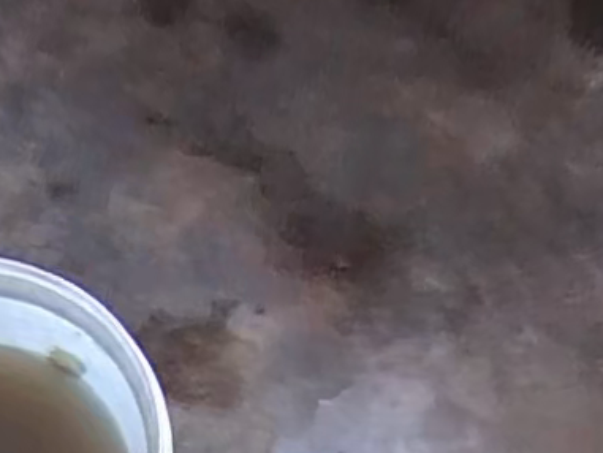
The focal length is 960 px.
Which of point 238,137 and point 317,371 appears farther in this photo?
point 238,137

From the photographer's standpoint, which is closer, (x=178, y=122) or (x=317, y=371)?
(x=317, y=371)

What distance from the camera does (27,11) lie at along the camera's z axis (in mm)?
1052

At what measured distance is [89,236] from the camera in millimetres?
904

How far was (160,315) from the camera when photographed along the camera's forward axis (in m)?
0.881

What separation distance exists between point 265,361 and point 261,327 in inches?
1.35

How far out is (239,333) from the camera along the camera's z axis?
2.910 ft

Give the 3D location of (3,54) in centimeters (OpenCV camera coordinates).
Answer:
(-31.7, -18.5, 100.0)

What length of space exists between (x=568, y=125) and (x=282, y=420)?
0.460 meters

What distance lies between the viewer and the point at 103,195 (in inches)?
36.61

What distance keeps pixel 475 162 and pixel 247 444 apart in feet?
1.295

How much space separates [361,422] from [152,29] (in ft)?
1.648

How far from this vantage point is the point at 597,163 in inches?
41.87

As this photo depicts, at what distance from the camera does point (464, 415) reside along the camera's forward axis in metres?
0.897

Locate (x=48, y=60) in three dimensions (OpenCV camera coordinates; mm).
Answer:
(-268, -177, 1001)

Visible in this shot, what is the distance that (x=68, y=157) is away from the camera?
945 mm

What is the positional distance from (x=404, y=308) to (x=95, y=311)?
400 millimetres

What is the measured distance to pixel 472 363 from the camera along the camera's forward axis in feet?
3.016

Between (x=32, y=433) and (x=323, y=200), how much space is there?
14.94 inches

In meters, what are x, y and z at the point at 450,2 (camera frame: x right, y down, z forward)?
(0.157, -0.247, 1.146)
